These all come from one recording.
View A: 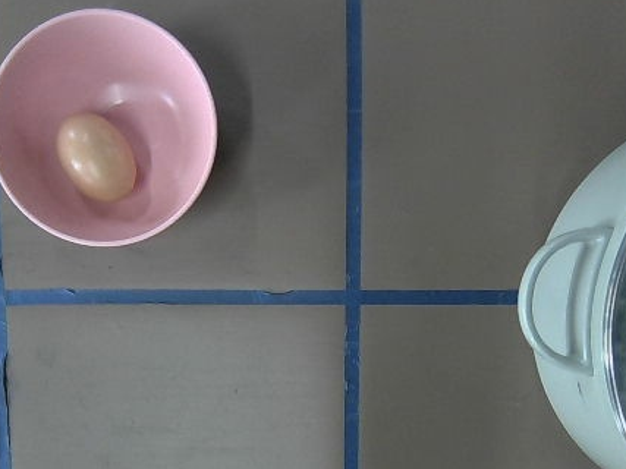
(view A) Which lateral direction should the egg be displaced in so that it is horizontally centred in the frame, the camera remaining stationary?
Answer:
Right
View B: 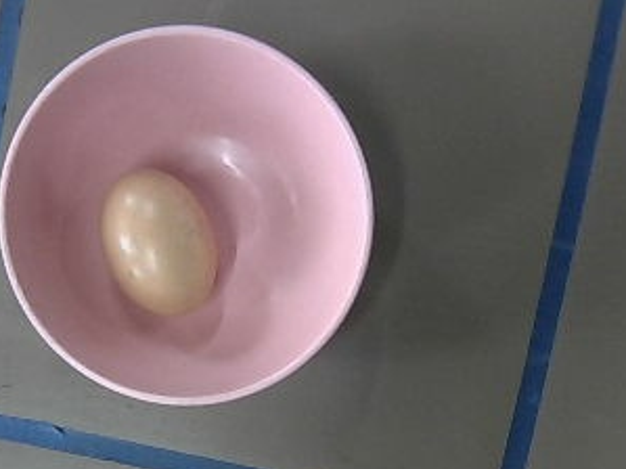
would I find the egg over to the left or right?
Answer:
Left
